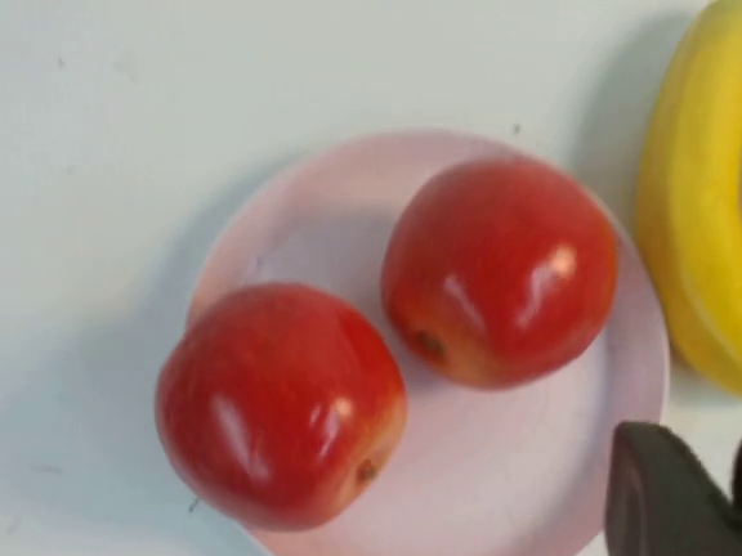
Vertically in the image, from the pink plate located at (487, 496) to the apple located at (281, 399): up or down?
up
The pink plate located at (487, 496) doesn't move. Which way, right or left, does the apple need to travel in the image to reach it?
right
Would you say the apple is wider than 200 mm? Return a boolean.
false
